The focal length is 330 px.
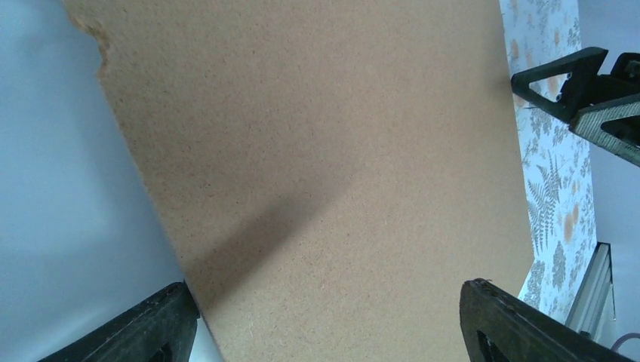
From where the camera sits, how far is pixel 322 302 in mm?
133

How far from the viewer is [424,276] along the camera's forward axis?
0.631ft

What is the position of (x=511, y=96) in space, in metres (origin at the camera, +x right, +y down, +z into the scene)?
(0.170, -0.074, 0.290)

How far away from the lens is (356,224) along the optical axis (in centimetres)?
14.9

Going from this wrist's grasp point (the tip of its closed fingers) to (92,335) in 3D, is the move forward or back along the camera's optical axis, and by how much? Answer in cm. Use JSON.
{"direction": "back", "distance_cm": 3.3}

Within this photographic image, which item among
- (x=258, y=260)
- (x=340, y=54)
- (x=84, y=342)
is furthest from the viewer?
(x=340, y=54)

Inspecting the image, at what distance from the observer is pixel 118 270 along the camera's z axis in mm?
98

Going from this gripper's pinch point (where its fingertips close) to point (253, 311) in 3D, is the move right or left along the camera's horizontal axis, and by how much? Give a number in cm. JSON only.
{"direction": "left", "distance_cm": 2.5}

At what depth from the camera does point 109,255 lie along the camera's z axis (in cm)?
9.7

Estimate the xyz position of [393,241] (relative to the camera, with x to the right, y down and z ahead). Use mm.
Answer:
(38, 32, 170)

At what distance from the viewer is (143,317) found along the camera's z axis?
0.228 ft

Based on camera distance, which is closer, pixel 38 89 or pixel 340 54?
pixel 38 89

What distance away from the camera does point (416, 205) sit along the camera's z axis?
0.186 meters

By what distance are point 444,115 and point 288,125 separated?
0.127 meters

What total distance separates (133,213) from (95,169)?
0.017 metres

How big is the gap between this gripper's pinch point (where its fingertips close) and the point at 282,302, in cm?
3.1

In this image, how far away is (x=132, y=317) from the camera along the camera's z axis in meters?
0.069

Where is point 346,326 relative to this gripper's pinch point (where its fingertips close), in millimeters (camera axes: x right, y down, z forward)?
(9, 30, 48)

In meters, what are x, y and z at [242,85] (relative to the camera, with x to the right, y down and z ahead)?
(-0.027, -0.032, 0.111)

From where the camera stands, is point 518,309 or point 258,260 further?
point 258,260

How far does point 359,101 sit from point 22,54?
0.118 meters

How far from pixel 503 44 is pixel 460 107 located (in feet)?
0.340

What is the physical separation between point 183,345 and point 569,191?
0.499m

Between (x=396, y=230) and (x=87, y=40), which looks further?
(x=396, y=230)

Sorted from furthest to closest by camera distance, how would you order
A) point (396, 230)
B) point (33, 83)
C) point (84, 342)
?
1. point (396, 230)
2. point (33, 83)
3. point (84, 342)

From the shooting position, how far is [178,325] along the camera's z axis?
8.3 centimetres

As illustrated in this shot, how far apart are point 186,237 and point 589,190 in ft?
2.007
